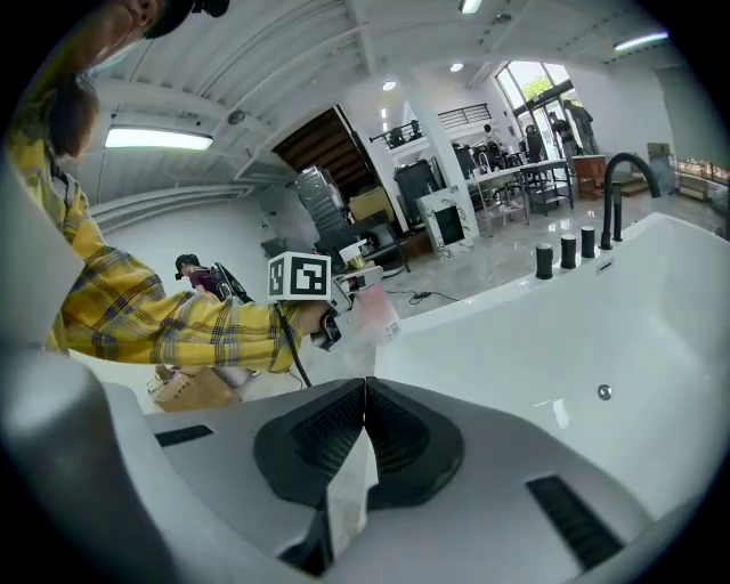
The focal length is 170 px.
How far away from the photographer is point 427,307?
142.3cm

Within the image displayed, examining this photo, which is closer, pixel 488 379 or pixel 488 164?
pixel 488 379

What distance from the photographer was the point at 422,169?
7.063ft

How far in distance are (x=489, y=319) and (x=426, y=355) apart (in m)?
0.169

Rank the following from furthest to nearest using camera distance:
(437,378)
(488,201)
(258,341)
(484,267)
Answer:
1. (488,201)
2. (484,267)
3. (437,378)
4. (258,341)

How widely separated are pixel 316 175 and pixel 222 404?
3131mm

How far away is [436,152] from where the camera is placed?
1822 millimetres

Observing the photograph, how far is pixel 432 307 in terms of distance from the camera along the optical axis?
1388 mm

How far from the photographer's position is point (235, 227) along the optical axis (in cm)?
270.0

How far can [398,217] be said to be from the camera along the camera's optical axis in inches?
98.56

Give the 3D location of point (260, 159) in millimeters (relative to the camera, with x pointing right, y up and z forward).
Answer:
(-1752, 2233, 2163)

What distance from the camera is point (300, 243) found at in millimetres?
4005

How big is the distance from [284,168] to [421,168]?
284.0 centimetres

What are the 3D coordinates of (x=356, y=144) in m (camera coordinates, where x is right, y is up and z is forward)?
(-0.188, 2.854, 2.685)

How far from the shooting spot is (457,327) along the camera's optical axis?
1.231 ft

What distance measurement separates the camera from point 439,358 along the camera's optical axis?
1.087 feet

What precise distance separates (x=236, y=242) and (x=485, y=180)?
13.453 feet

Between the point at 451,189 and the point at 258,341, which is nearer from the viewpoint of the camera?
the point at 258,341

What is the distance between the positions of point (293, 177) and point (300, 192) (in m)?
1.783

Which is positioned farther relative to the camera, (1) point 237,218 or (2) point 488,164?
(1) point 237,218

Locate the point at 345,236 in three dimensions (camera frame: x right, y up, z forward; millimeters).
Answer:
(-275, 737, 2159)

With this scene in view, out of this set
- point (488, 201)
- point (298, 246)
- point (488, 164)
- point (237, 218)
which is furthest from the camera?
point (298, 246)

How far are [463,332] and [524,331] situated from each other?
0.129 meters
